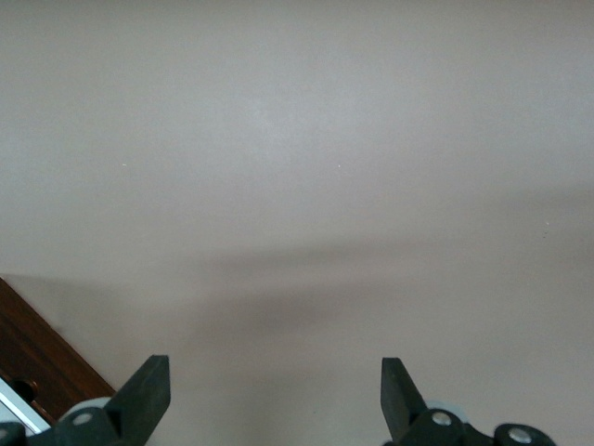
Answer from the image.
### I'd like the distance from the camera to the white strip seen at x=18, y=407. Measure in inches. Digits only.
17.9

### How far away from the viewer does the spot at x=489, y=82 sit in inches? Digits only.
21.1

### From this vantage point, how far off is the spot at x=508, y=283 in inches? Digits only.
23.6

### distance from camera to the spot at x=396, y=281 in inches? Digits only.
23.4

